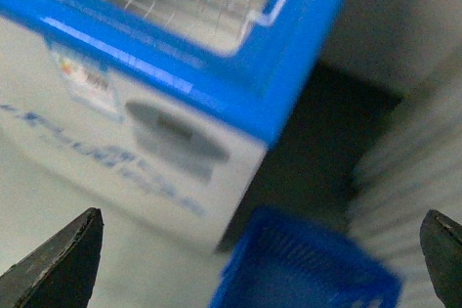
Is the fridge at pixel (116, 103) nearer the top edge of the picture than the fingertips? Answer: Yes.
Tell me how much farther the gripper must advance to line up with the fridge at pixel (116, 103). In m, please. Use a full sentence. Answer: Looking down the gripper's axis, the fingertips are behind the fridge at pixel (116, 103) by 0.183 m.
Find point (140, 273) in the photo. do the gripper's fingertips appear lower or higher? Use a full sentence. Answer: In the photo, the gripper's fingertips appear higher than point (140, 273).
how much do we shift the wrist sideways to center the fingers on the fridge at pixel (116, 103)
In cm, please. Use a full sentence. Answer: The lateral shift required before the jaws line up with the fridge at pixel (116, 103) is 8.9 cm to the left.
